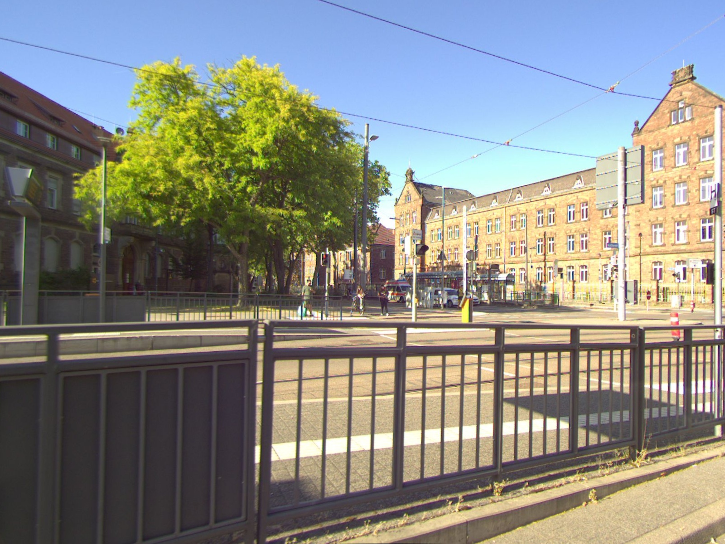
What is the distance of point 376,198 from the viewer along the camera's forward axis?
150 ft

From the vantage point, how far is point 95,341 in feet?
31.6

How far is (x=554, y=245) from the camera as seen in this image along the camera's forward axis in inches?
2279

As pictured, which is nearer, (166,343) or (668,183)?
(166,343)

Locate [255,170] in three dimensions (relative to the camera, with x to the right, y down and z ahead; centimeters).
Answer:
(-548, -506, 2367)

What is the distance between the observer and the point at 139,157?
69.1ft

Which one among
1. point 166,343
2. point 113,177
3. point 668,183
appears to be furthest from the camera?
point 668,183

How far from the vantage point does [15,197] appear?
962 centimetres

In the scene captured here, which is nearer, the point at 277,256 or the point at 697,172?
the point at 277,256

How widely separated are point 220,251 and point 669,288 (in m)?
56.8

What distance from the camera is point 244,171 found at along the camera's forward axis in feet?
83.3

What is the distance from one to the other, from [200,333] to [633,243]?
49.7 meters

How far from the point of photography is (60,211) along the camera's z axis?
38412 millimetres

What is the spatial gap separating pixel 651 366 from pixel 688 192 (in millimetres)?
45117

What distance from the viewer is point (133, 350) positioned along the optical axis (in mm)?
9536

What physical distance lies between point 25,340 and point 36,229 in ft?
11.2

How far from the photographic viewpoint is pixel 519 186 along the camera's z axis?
2551 inches

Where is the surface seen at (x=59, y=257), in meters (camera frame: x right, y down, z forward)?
(-24.63, -1.11, 38.37)

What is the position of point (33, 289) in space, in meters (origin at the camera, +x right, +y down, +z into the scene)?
(-7.71, 0.39, 11.08)

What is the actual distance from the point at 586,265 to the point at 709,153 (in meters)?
55.3

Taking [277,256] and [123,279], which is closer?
[277,256]

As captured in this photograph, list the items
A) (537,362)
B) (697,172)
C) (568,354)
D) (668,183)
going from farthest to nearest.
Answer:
(668,183) > (697,172) > (568,354) > (537,362)

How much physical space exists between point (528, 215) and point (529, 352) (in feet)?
188
